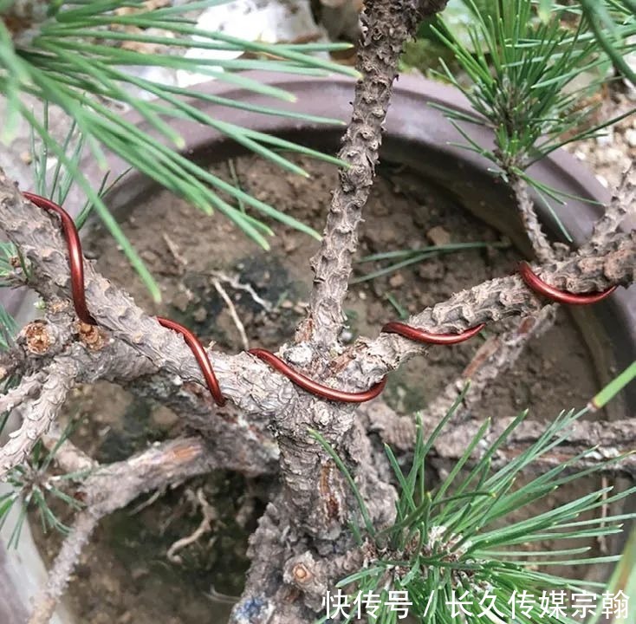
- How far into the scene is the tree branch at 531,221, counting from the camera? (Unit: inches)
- 16.9 inches
